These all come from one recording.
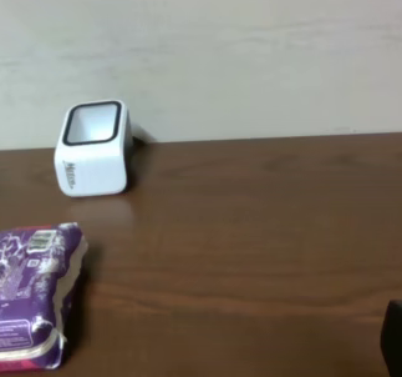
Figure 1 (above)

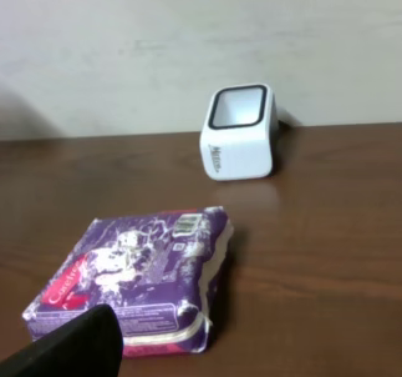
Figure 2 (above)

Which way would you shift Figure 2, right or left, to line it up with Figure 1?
Left.
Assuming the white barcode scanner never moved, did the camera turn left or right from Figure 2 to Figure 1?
Right.
